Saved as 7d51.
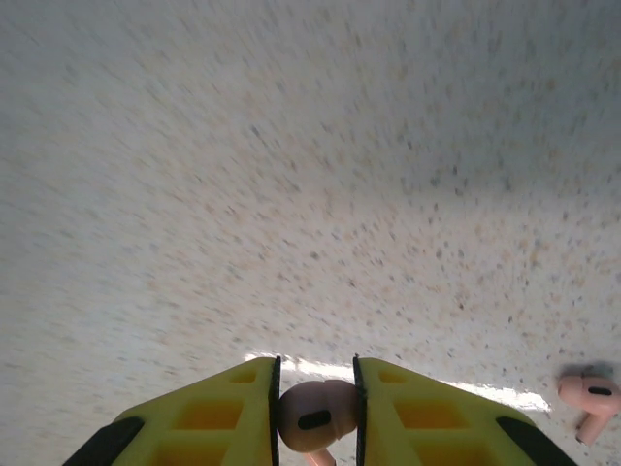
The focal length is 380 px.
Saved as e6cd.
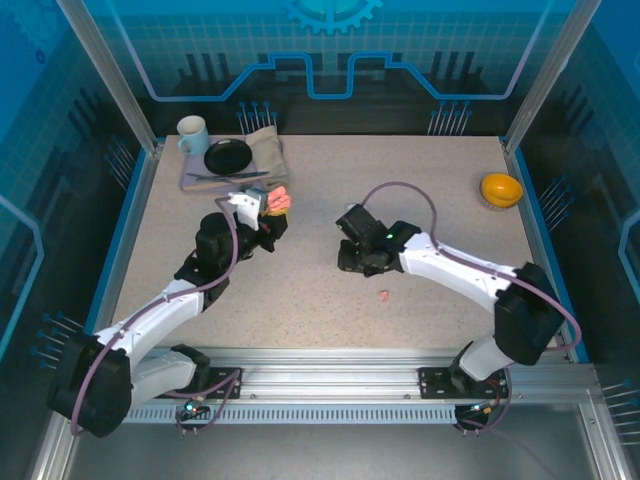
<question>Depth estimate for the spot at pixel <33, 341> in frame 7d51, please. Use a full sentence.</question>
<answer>Seen from the camera, the spot at pixel <33, 341> in frame 7d51 lies at a depth of 28 cm.</answer>
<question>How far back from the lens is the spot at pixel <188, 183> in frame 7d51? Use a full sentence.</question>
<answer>The distance between the lens and the spot at pixel <188, 183> in frame 7d51 is 22 cm.</answer>
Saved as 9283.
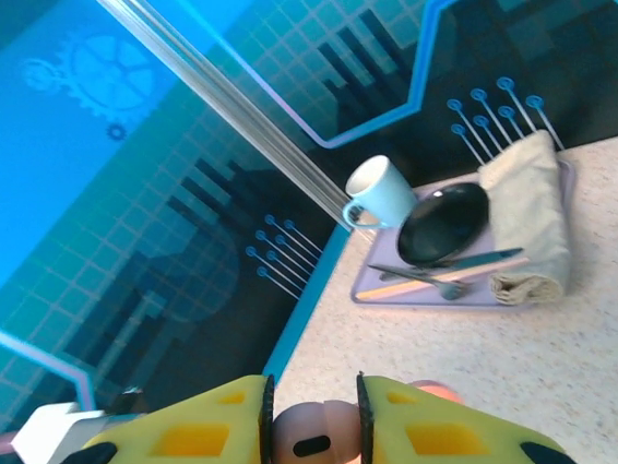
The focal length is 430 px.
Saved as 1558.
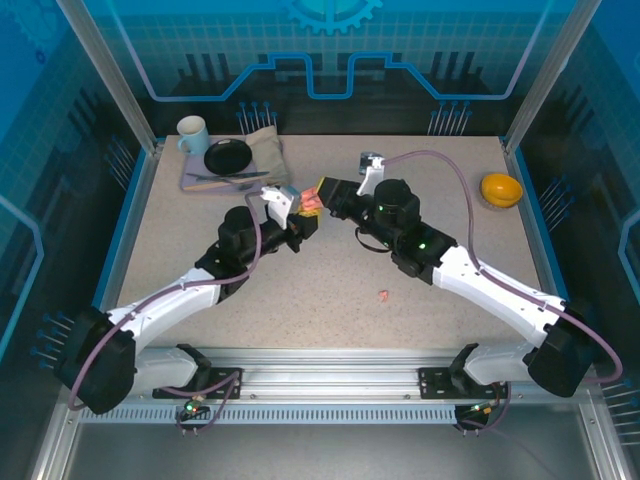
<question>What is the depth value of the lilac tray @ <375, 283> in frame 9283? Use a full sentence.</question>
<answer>Relative to the camera, the lilac tray @ <375, 283> in frame 9283 sits at a depth of 67 cm.</answer>
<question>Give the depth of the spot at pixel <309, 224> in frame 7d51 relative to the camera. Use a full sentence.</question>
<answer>The spot at pixel <309, 224> in frame 7d51 lies at roughly 20 cm from the camera.</answer>
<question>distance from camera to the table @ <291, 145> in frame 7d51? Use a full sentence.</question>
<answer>The table @ <291, 145> in frame 7d51 has a depth from the camera of 20 cm.</answer>
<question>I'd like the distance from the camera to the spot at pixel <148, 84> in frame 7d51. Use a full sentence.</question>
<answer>Measured from the camera, the spot at pixel <148, 84> in frame 7d51 is 22 cm away.</answer>
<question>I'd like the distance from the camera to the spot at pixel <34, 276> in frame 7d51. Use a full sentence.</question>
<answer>From the lens, the spot at pixel <34, 276> in frame 7d51 is about 27 cm away.</answer>
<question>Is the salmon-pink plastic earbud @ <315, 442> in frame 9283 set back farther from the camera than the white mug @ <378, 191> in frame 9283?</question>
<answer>no</answer>
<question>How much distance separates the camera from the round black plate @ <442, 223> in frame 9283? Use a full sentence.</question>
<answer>The distance between the lens and the round black plate @ <442, 223> in frame 9283 is 62 cm.</answer>
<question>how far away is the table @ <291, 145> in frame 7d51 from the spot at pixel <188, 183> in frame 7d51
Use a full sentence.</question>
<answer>The distance from the spot at pixel <188, 183> in frame 7d51 to the table @ <291, 145> in frame 7d51 is 7 cm.</answer>
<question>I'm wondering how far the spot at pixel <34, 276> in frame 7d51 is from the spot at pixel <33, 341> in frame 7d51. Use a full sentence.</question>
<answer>As the crow flies, the spot at pixel <33, 341> in frame 7d51 to the spot at pixel <34, 276> in frame 7d51 is 5 cm.</answer>
